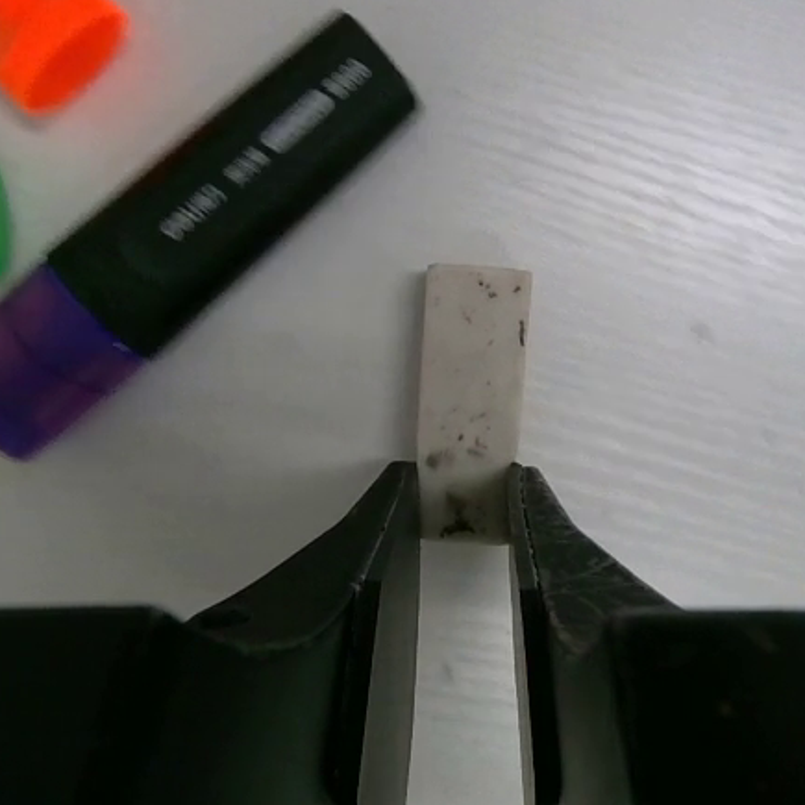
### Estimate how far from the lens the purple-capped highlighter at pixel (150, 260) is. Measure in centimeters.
13.2 centimeters

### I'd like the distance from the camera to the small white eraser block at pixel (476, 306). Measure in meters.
0.145 meters

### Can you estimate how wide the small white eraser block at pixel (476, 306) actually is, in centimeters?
2.0 centimeters

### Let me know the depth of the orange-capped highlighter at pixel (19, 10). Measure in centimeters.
12.5 centimeters

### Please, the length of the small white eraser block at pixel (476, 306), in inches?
2.2 inches

